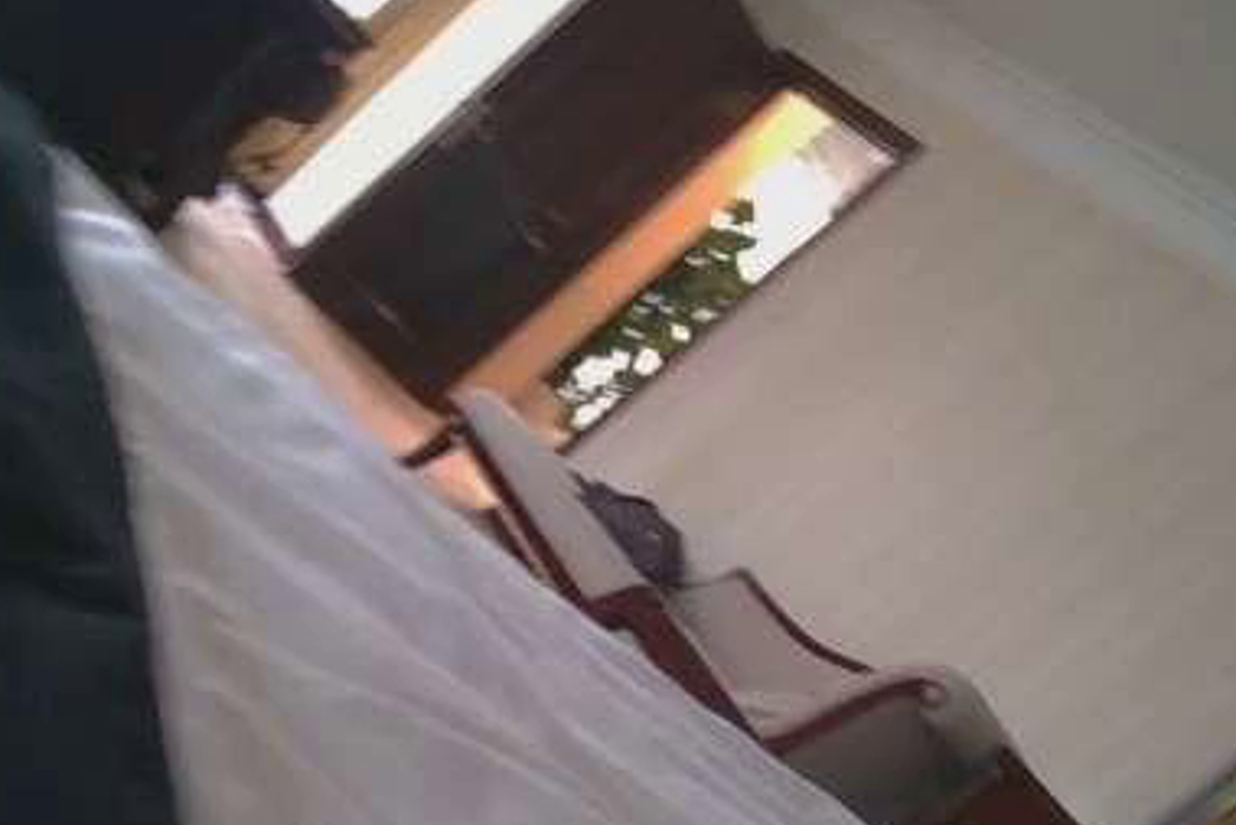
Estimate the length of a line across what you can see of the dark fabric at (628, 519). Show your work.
Actual size ≈ 46.3 cm
Edges: (589, 480), (684, 575)
Size in the image = √((684 − 589)² + (575 − 480)²) = 134 px
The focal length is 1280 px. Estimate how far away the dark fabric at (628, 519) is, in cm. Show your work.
Distance = focal length × actual size ÷ size in the image = 1280 × 46.3 ÷ 134 = 442.3 cm
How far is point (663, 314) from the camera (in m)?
5.41
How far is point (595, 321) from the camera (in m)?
5.46
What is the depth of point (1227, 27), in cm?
320.7
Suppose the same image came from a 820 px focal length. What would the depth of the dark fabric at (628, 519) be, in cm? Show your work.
Distance = focal length × actual size ÷ size in the image = 820 × 46.3 ÷ 134 = 283.3 cm
